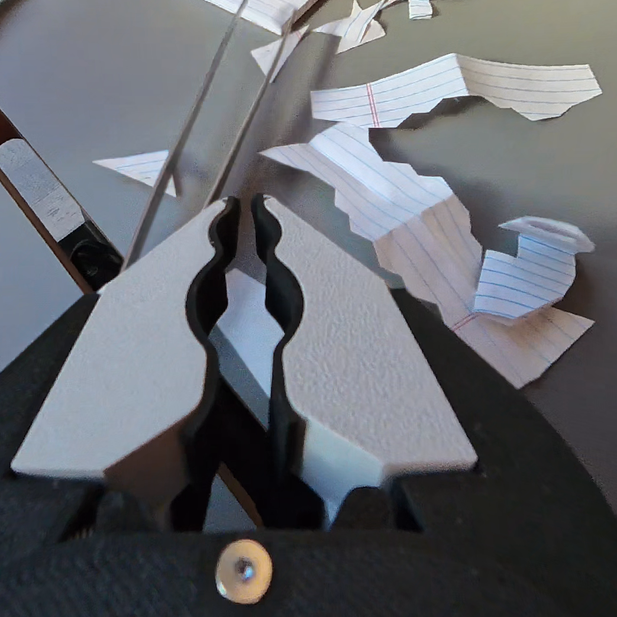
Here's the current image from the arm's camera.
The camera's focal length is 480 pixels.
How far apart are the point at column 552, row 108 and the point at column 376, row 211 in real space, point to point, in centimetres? 10 centimetres
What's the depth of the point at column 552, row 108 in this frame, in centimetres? 20 centimetres
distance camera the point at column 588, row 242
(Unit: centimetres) 17 centimetres
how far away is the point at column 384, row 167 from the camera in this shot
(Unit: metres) 0.19 metres
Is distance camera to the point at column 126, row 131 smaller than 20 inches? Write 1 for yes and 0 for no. 1
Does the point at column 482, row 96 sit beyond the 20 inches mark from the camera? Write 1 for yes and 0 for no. 0
